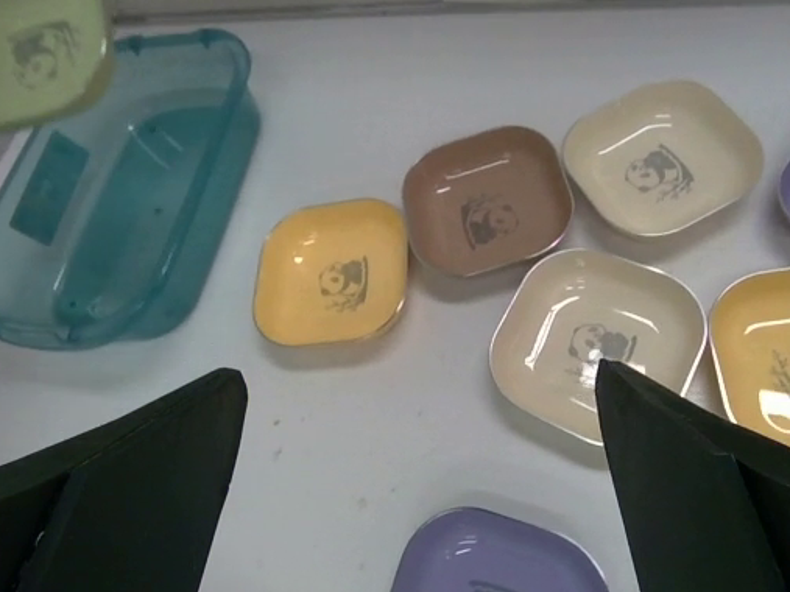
Relative to my fingertips, how far to the side is the yellow plate at pixel x=332, y=271 (centimeters)? Number only. Count right as positive.
Answer:
-9.5
With 20 cm more along my pointing direction, would I still be short of the yellow plate at pixel x=332, y=271? (Y/N)
Answer:
Y
Camera view: the cream plate at pixel x=585, y=307 left or right of the gripper?
Answer:
right
Forward gap along the gripper's axis between gripper tips and the cream plate at pixel x=585, y=307 (centimeters)? Number only.
Answer:
23.8
